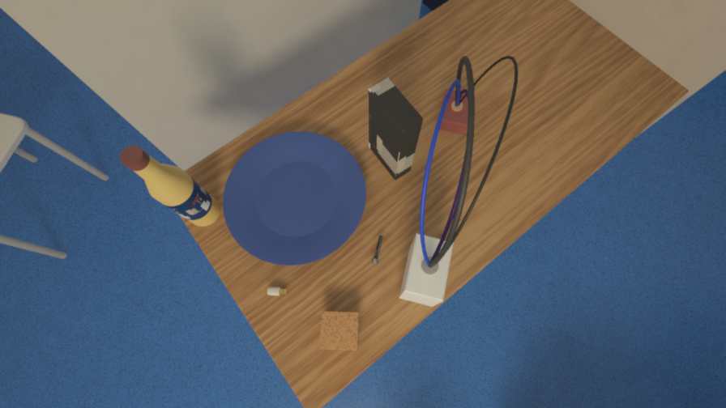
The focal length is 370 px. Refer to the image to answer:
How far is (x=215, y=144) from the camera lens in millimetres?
1200

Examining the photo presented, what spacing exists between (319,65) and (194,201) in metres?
0.791

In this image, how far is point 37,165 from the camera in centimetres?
175.0

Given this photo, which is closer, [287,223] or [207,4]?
[287,223]

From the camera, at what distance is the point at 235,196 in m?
0.695

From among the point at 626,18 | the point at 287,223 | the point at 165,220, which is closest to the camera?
the point at 287,223

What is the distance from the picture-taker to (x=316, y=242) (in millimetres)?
668

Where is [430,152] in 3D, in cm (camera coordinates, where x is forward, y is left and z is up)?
(46.2, -8.5, 6.5)

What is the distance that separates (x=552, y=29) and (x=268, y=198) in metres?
0.737

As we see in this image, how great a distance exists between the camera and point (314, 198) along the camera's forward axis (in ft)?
2.310

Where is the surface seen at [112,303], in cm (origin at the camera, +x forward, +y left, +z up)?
(152.7, 104.0, -41.1)

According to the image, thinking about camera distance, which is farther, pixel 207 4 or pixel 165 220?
pixel 165 220

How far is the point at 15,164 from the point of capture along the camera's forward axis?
175.3 cm

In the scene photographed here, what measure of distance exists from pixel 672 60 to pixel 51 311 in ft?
7.225

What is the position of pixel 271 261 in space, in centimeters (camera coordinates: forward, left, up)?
(64.6, 16.0, -10.0)

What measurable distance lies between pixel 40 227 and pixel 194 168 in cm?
144.1

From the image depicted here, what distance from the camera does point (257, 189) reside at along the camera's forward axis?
71.2cm

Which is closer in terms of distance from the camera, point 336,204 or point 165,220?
point 336,204

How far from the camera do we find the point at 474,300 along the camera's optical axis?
150.7cm

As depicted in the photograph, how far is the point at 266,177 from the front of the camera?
72.1cm

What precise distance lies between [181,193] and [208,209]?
92 mm

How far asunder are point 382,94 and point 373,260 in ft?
0.930

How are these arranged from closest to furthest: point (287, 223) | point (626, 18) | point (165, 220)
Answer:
point (287, 223) < point (626, 18) < point (165, 220)
